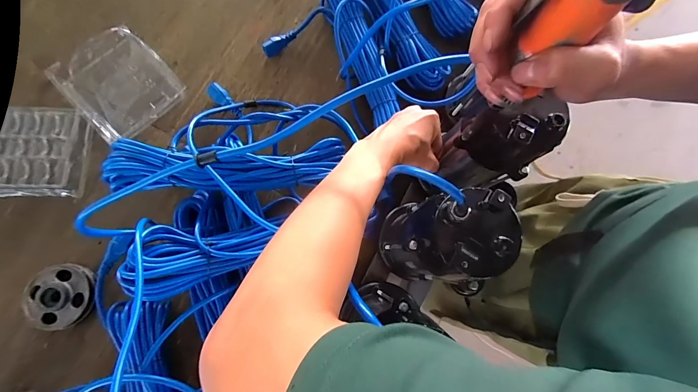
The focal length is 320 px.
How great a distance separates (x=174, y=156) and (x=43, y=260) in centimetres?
28.7

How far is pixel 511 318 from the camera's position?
1.568 feet

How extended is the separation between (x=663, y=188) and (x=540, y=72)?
32.9 cm

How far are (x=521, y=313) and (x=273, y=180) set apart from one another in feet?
1.319

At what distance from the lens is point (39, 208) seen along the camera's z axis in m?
0.505

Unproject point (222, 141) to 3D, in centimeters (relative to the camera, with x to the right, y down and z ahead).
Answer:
(-19.6, -8.4, 49.2)

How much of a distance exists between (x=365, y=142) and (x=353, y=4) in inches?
13.14

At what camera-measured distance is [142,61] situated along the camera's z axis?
1.810 feet

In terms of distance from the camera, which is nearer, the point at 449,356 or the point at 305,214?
the point at 449,356

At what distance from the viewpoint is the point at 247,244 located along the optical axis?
1.395 ft

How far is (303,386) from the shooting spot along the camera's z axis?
0.136m

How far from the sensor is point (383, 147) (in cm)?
35.2

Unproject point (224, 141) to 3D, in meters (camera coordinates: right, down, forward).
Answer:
(-0.191, -0.084, 0.489)

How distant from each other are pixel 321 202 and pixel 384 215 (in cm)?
25.0

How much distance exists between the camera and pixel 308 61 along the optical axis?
1.894 feet

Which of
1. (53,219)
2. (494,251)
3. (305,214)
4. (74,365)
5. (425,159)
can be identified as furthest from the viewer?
(53,219)

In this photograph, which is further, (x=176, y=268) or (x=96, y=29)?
(x=96, y=29)

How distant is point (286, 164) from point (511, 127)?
0.927ft

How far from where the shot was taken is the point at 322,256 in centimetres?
21.6

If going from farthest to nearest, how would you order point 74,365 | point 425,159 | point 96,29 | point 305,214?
point 96,29 > point 74,365 > point 425,159 > point 305,214

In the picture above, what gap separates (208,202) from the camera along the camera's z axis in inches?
18.93

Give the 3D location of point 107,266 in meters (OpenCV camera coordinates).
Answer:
(-0.357, 0.104, 0.470)

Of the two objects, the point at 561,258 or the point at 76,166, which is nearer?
the point at 561,258
